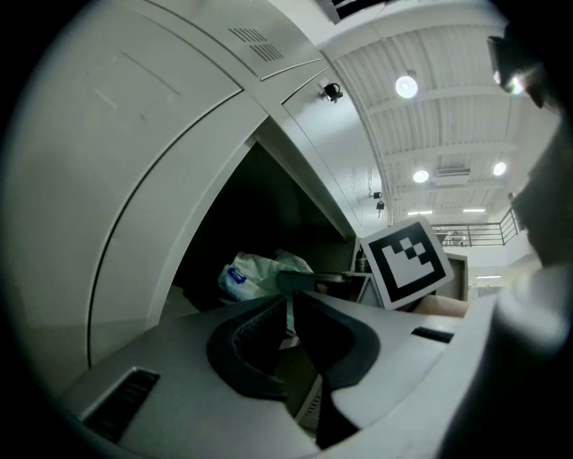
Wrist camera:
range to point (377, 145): 3.197 metres
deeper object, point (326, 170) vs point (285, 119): Point (326, 170)
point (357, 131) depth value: 0.329 metres
